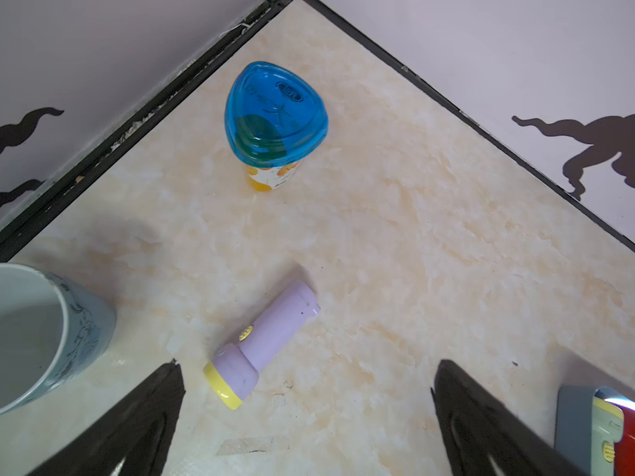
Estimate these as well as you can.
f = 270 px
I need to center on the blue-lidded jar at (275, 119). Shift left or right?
left
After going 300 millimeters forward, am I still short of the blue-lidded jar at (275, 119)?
No.
